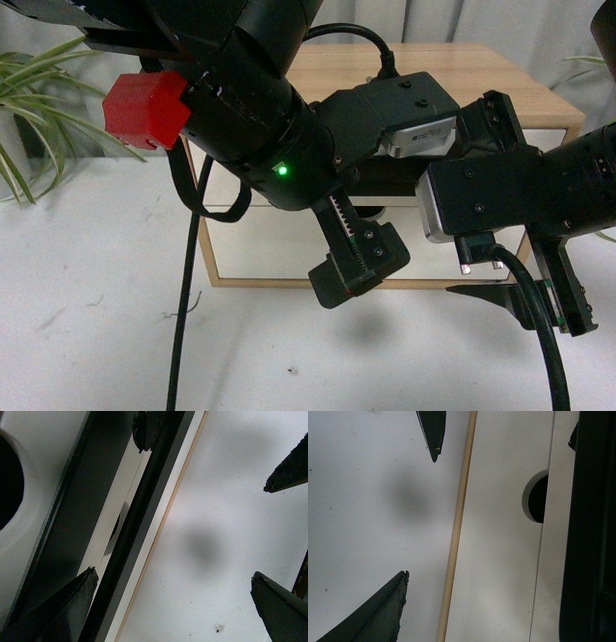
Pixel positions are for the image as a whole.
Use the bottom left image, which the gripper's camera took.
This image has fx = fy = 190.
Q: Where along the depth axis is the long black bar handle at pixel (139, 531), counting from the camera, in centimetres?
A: 8.8 centimetres
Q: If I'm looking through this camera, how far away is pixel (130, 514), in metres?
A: 0.088 metres
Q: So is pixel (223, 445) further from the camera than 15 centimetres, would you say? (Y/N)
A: Y
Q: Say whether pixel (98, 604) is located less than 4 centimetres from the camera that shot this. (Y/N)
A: N
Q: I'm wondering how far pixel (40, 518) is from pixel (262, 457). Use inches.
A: 9.0 inches
